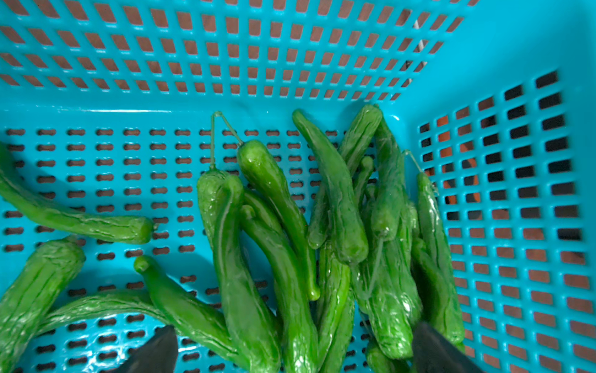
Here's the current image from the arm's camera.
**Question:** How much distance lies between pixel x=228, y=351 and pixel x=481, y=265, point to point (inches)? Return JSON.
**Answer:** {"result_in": 6.5}

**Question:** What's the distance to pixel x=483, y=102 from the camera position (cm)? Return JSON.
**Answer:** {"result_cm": 15.0}

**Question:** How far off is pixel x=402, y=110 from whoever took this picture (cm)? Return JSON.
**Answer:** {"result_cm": 18.9}

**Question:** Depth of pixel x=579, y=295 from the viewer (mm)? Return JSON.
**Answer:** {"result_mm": 114}

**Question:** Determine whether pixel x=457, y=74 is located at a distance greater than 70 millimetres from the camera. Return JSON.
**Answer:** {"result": true}

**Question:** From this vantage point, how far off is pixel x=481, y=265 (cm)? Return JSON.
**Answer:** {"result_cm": 15.4}

